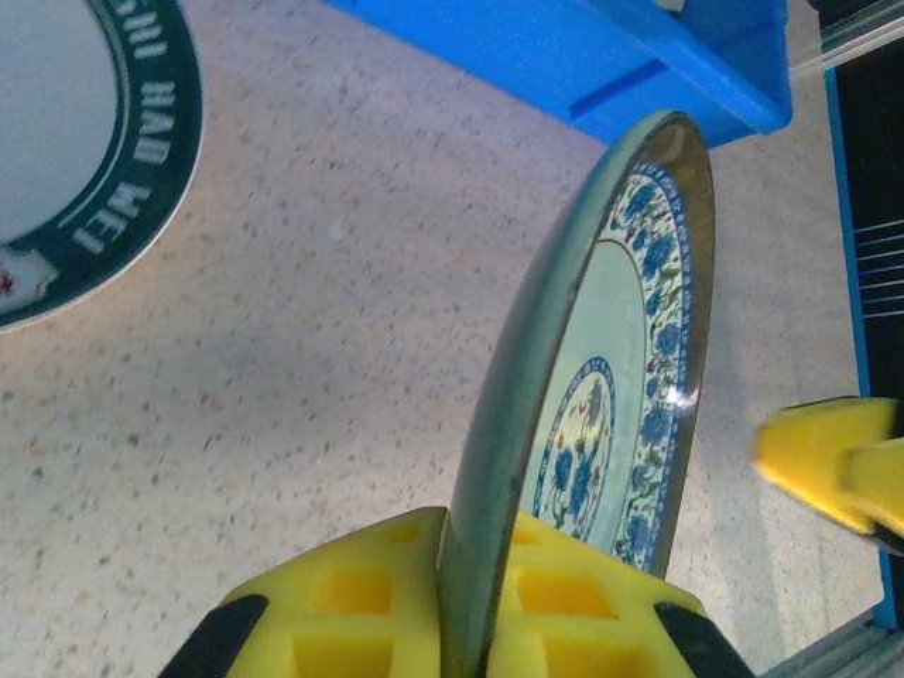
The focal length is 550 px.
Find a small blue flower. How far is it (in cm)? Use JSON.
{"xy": [657, 254], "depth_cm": 14.3}
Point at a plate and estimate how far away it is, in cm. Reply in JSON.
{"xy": [102, 116], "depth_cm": 19.4}
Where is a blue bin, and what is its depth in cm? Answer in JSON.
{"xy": [601, 64], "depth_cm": 28.6}
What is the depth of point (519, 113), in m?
0.33
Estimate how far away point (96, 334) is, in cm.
18.8
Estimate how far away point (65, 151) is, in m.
0.18
